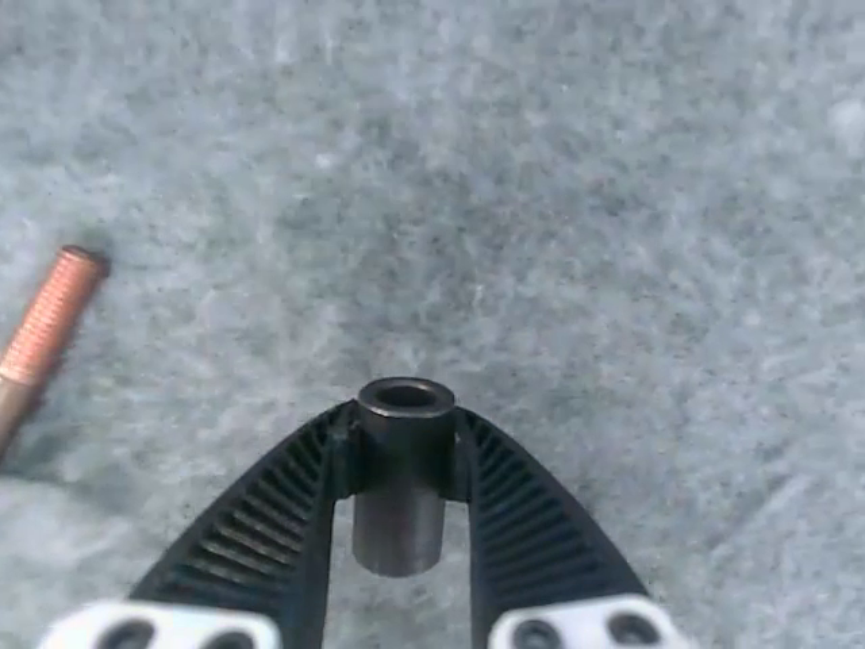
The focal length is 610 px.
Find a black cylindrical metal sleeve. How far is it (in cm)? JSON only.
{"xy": [403, 413], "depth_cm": 11.2}
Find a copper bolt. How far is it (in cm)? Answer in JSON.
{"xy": [41, 338], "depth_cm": 13.0}
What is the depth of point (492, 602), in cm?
8.2
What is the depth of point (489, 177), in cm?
13.4
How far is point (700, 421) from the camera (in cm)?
14.2
